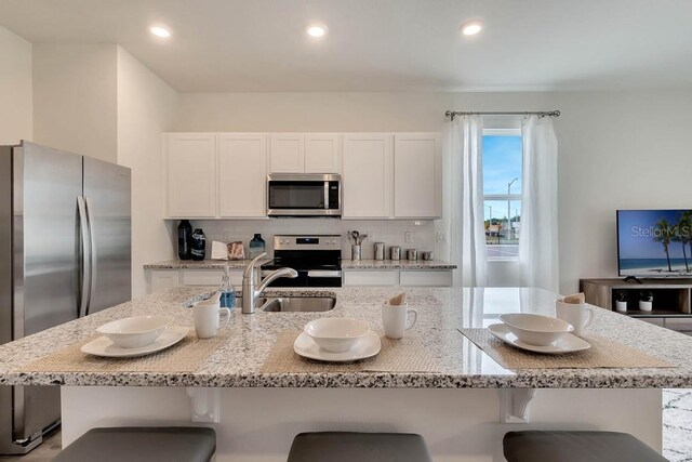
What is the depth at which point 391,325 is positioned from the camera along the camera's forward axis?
41.5 inches

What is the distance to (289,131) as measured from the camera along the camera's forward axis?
368 centimetres

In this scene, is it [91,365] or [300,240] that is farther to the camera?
[300,240]

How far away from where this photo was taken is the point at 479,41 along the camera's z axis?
268cm

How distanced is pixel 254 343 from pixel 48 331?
0.74 m

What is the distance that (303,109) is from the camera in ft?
12.1

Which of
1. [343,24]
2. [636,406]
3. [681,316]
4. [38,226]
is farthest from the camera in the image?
[681,316]

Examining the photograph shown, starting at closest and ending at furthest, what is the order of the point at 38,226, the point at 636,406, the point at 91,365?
the point at 91,365 < the point at 636,406 < the point at 38,226

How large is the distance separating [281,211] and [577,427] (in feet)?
9.07

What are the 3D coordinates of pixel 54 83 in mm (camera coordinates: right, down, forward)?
(-2362, -1192, 2717)

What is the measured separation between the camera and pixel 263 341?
3.45 ft

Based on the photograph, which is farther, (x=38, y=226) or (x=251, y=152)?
(x=251, y=152)

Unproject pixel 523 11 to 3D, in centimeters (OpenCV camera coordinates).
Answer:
(121, -150, 229)

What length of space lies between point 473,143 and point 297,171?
6.18 feet

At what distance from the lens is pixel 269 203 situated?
3.33 metres

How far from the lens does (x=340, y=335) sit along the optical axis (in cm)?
96

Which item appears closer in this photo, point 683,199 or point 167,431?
point 167,431

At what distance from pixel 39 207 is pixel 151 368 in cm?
164

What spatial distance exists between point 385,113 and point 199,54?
190cm

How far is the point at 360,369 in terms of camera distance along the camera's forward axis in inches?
32.9

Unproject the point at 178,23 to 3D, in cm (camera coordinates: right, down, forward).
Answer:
(-121, -150, 243)

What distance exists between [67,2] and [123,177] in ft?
3.79

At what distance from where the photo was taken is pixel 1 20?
2.42 metres
